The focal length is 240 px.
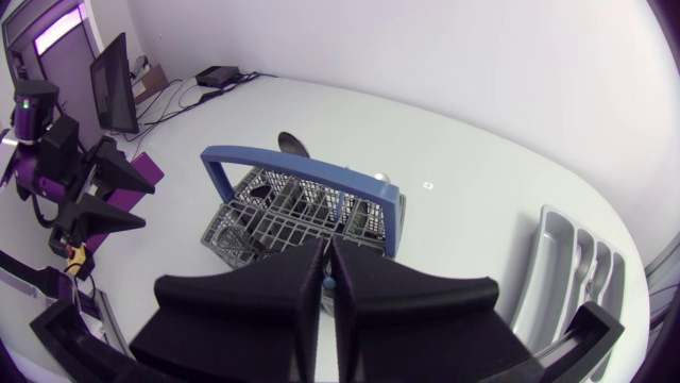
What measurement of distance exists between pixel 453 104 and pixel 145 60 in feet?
4.826

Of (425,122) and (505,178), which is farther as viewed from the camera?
(425,122)

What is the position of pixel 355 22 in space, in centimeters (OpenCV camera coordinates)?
(6.9, -43.3, 56.7)

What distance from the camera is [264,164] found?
0.202 metres

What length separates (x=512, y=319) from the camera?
233 mm

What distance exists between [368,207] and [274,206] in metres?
0.113

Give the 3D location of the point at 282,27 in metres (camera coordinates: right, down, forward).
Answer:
(-0.167, -0.528, 0.708)

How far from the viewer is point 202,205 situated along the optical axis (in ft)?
1.527

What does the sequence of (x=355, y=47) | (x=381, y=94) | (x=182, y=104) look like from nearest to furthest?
(x=355, y=47), (x=381, y=94), (x=182, y=104)

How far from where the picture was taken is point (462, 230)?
0.361m

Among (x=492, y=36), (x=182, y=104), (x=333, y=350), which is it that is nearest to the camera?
(x=333, y=350)

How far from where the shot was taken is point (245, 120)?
0.678 metres

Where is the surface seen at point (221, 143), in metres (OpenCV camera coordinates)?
(-0.301, -0.100, 0.617)

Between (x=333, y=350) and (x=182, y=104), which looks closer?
(x=333, y=350)

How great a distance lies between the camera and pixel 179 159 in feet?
1.964

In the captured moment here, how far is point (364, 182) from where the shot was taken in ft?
0.587

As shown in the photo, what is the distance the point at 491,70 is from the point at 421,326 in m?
0.614

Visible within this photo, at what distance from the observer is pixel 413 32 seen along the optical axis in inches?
19.60

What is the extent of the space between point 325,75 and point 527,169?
66.8 centimetres

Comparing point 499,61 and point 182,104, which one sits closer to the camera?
point 499,61

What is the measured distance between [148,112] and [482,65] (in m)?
1.367

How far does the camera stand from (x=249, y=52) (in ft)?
2.925

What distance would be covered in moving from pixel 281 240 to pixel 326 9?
0.650 meters
